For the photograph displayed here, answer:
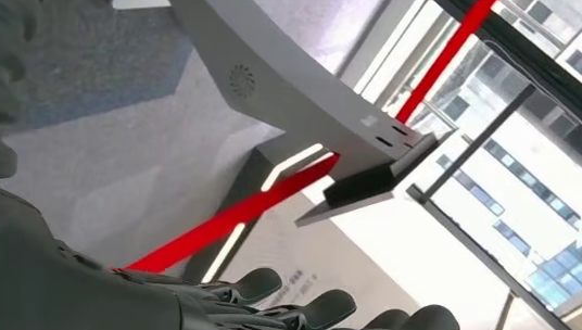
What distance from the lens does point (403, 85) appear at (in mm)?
4847

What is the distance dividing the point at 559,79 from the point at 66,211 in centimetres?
356.3

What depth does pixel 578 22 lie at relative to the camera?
3684 mm

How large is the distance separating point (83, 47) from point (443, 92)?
11.506ft

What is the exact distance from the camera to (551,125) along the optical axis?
404.3 centimetres

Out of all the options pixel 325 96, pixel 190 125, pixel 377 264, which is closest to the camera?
pixel 325 96

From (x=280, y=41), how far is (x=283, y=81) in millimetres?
205

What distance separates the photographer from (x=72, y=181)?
7.235ft

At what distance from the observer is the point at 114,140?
2221 mm

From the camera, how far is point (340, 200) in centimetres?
126.3

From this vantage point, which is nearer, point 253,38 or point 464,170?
point 253,38

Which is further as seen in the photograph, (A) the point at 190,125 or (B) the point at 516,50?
(B) the point at 516,50

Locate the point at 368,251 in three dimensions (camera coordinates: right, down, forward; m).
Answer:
(0.610, 0.677, 3.604)

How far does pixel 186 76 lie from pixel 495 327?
10.372 feet

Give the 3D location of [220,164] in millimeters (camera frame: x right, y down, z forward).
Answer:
(-497, 0, 3438)

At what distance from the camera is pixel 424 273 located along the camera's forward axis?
3771 millimetres

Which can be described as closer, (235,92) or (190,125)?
(235,92)

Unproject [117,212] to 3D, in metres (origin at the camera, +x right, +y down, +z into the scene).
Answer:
(-0.985, 0.274, 2.755)

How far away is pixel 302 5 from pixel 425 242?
2.465 m

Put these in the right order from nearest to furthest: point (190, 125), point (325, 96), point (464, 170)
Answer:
1. point (325, 96)
2. point (190, 125)
3. point (464, 170)

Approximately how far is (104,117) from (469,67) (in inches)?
131.44

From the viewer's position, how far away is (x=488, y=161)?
4419 millimetres

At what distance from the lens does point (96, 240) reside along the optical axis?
281.3cm
